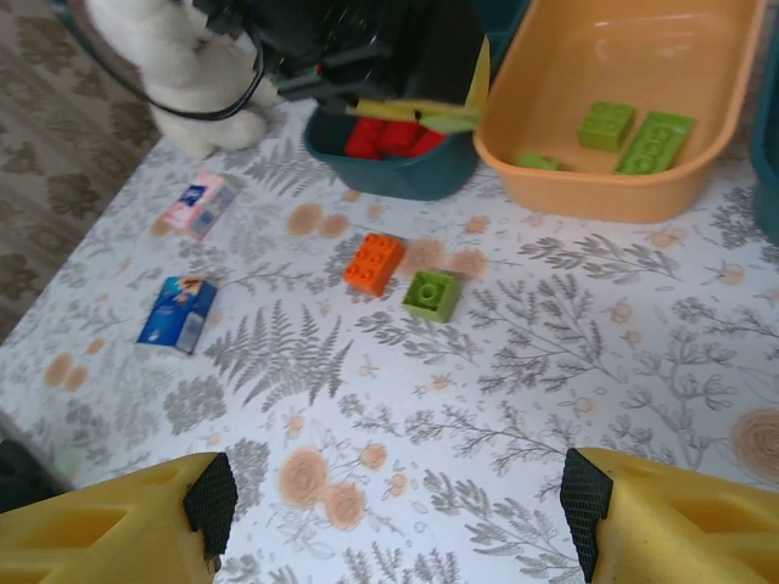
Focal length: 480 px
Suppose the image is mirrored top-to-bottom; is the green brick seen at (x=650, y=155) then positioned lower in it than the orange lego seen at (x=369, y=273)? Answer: Yes.
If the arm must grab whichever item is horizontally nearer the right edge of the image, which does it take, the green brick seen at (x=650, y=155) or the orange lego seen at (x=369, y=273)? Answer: The green brick.
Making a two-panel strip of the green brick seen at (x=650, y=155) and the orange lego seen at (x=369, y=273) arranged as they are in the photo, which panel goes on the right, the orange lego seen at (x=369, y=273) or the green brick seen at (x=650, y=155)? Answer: The green brick.
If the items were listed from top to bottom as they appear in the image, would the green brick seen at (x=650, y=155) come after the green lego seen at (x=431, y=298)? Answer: No.
